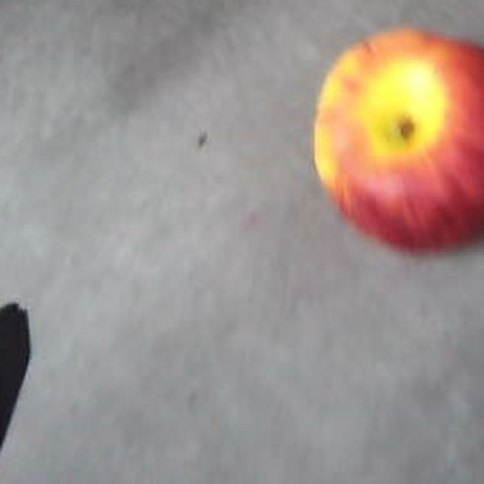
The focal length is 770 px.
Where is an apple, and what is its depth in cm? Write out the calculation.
Location: (421, 150)
Opposite edges: (421, 31), (421, 249)
Size in the image = 249 - 31 = 218 px
Physical size ≈ 7.0 cm
Distance from the camera = focal length × physical size / size in the image = 770 × 7.0 / 218 = 24.7 cm
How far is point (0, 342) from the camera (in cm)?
11.3
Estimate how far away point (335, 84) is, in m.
0.254
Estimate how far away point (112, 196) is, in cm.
33.4
